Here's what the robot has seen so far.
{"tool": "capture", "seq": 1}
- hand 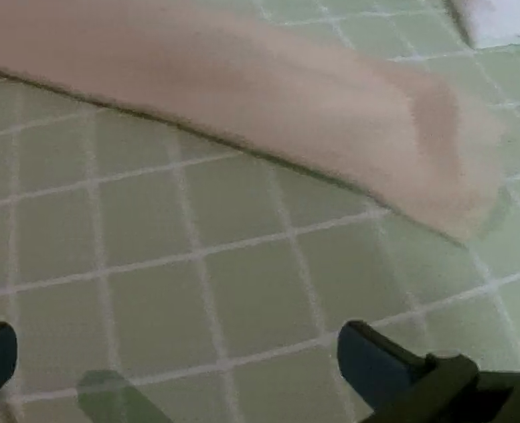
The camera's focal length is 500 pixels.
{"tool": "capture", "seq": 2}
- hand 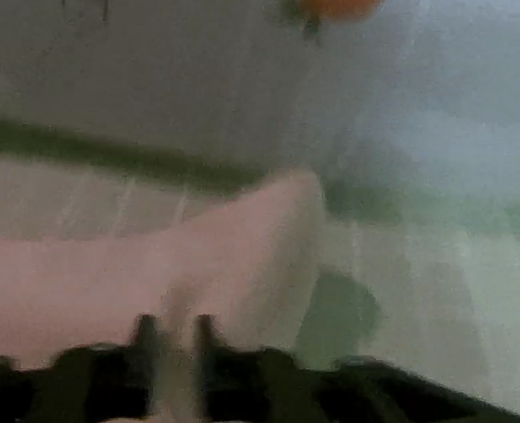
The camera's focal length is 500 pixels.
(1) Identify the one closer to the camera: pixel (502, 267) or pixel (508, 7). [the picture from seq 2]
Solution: pixel (508, 7)
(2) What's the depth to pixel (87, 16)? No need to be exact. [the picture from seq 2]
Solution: 250 millimeters
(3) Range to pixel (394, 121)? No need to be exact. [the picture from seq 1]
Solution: 239 millimeters
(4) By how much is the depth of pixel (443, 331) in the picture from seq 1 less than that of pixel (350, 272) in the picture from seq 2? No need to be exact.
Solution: 122 millimeters
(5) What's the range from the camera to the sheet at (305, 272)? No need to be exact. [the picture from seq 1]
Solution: 189 millimeters
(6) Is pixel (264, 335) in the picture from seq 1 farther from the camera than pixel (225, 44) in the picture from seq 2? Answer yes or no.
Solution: no
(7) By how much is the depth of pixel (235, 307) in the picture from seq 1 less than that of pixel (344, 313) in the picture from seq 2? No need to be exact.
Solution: 95 millimeters
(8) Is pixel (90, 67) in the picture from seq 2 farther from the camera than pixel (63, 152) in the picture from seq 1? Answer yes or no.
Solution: yes
